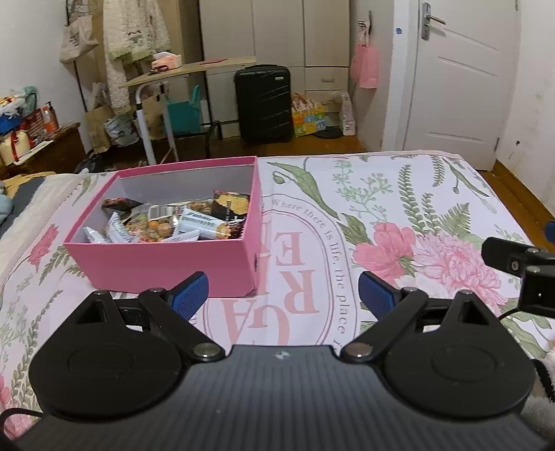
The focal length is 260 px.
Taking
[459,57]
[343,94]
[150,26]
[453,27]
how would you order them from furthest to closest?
[343,94] → [150,26] → [459,57] → [453,27]

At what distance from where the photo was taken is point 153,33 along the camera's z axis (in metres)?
1.24

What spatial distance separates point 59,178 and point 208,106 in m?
1.06

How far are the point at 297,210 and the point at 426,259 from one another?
0.25 meters

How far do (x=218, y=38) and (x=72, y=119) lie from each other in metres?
1.18

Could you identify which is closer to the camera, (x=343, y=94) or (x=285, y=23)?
(x=285, y=23)

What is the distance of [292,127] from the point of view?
1.74 metres

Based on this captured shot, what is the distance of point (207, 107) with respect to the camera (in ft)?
5.45

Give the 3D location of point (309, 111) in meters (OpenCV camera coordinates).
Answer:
(0.210, -0.747, 1.779)

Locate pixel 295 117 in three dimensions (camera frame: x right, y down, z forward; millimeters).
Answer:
(105, -690, 1762)

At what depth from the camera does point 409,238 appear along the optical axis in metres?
0.41

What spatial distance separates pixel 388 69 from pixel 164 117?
1259 mm

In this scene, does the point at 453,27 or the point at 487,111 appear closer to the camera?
the point at 453,27

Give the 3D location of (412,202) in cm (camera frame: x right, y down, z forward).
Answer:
(26.8, -2.5, 47.9)

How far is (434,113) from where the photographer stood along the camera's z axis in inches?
49.61

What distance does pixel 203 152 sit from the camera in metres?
1.61

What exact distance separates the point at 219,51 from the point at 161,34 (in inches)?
17.01

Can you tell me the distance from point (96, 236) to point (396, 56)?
57.37 inches

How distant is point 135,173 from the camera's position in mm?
443

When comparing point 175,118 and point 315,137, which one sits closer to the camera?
point 175,118

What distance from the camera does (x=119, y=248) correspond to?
0.28m

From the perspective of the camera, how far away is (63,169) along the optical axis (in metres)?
0.95

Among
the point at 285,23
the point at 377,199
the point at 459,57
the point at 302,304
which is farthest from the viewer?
the point at 285,23
